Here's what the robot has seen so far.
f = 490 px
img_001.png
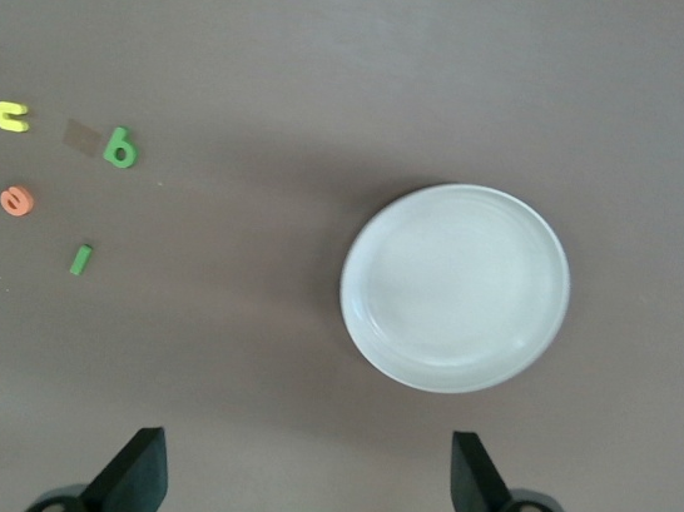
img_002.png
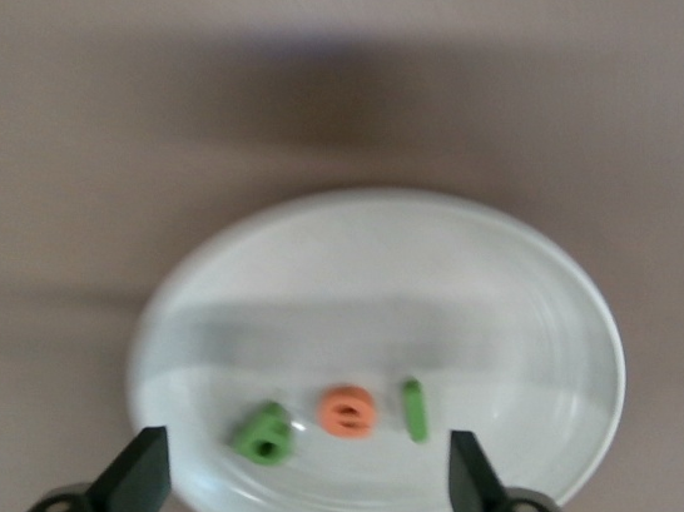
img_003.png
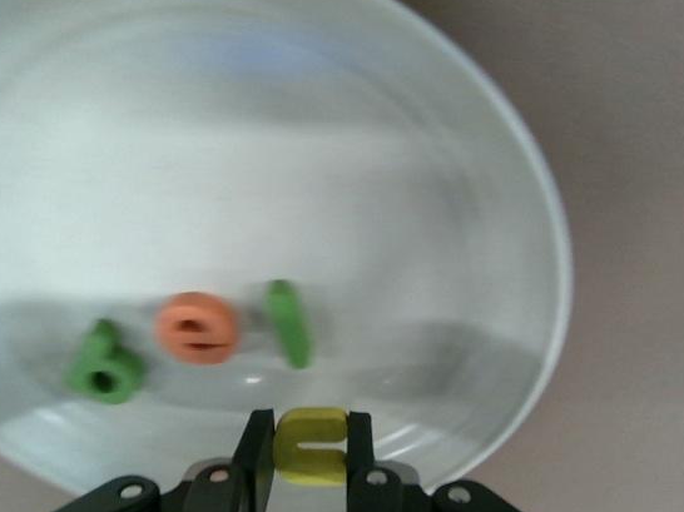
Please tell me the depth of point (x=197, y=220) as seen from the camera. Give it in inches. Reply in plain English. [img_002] About 7.3 inches.
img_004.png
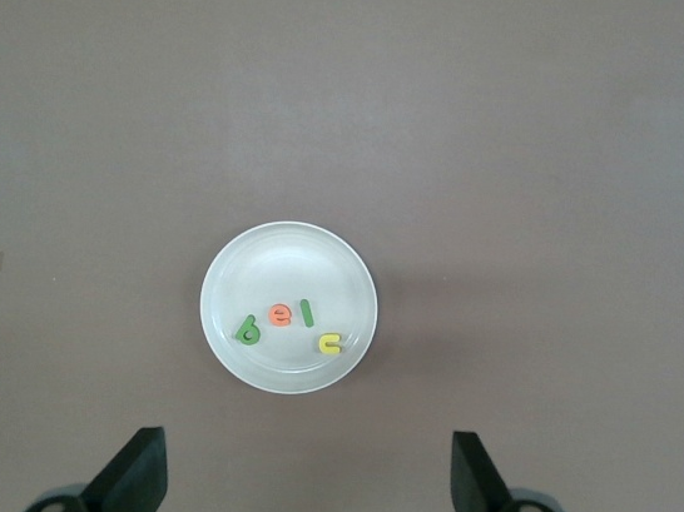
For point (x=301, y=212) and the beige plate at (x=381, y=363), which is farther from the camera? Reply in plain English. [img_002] It's the beige plate at (x=381, y=363).
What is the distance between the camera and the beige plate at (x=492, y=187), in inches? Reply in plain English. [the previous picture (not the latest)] The depth is 5.0 inches.
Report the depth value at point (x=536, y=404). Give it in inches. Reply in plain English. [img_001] Around 19.1 inches.
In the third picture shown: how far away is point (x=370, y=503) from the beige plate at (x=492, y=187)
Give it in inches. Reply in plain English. Around 3.2 inches, point to point.
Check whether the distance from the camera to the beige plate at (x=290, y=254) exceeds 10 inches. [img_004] Yep
